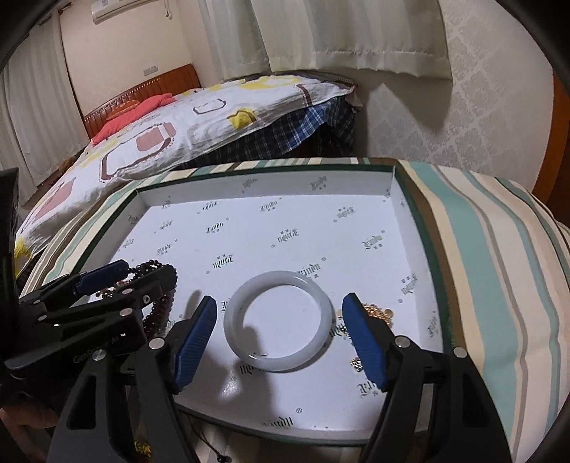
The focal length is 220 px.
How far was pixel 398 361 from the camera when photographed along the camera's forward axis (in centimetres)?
6.4

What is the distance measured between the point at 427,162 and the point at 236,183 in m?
0.71

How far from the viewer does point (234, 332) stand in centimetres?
13.2

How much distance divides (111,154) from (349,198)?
2.419 ft

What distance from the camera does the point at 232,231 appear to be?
0.681 feet

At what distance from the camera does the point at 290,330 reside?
0.13 m

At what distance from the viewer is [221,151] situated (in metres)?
0.58

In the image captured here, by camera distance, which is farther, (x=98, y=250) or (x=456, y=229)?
(x=98, y=250)

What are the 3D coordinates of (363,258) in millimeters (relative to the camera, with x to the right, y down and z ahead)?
(67, 10, 160)

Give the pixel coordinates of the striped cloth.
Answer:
[491,270]

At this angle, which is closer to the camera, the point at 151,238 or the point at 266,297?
the point at 266,297

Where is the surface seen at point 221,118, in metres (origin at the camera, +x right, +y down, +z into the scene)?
(-0.170, -0.378, 0.560)

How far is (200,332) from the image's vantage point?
0.09 m

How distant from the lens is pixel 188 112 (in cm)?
61.1

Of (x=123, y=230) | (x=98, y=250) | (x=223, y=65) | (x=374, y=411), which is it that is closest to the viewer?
(x=374, y=411)

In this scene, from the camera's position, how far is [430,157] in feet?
1.88

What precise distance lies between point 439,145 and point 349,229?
65.5 centimetres

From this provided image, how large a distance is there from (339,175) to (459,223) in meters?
0.13

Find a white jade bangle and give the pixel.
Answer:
(280, 320)
